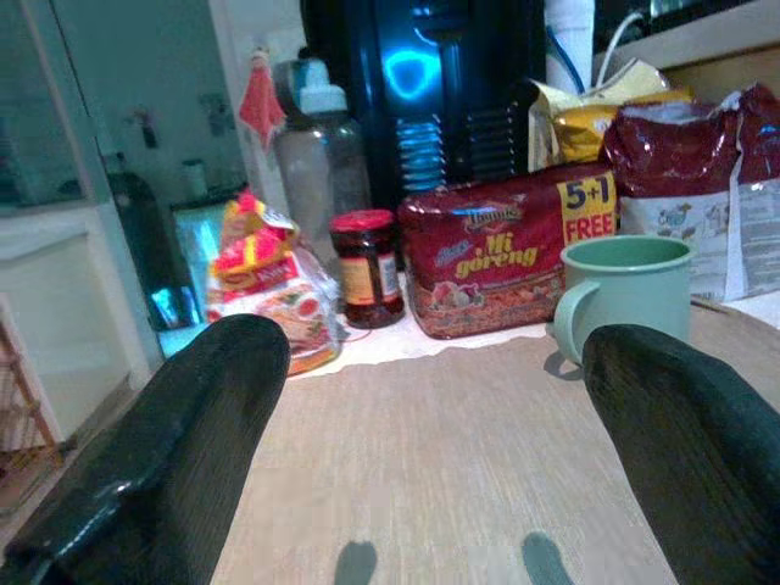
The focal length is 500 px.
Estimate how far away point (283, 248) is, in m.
0.414
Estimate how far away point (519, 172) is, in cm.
61.8
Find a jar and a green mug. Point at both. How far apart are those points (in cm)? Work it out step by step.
Jar: at (361, 234), depth: about 46.7 cm
Green mug: at (624, 279), depth: about 31.3 cm
Difference in the image plane: about 18.2 cm
Depth difference = 46.7 - 31.3 = 15.4 cm
Distance = sqrt(difference in the image plane^2 + depth difference^2) = sqrt(18.2^2 + 15.4^2) = 23.8 cm
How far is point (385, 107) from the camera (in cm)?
56.6
